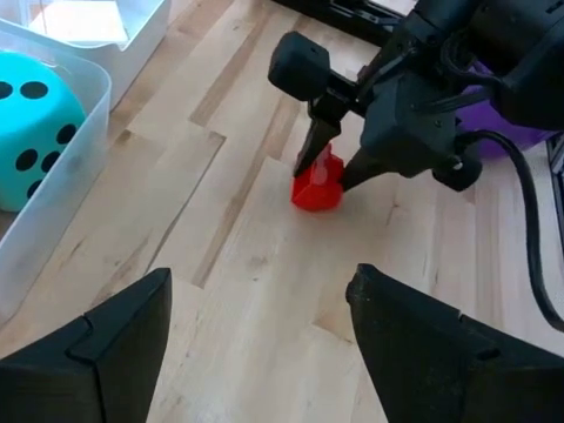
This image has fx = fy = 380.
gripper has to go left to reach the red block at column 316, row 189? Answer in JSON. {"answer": false}
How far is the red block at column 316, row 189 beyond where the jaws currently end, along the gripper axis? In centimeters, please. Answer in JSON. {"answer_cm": 22.1}
